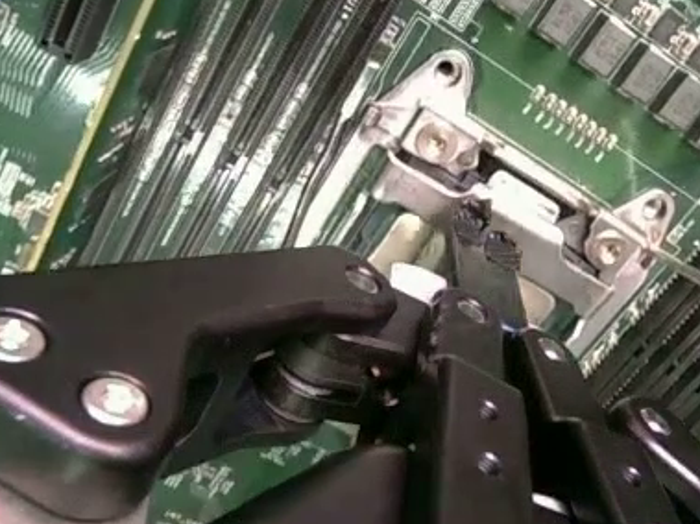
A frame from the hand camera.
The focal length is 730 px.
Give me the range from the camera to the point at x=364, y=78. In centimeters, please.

Estimated at 15.3 centimeters.

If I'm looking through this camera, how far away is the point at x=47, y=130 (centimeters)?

That's 16.4 centimeters.

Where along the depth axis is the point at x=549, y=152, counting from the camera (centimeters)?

That's 15.7 centimeters.

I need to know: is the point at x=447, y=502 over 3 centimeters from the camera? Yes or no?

yes

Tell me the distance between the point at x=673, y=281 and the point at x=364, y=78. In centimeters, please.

Around 8.7 centimeters, point to point.

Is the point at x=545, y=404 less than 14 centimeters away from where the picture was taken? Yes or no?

yes

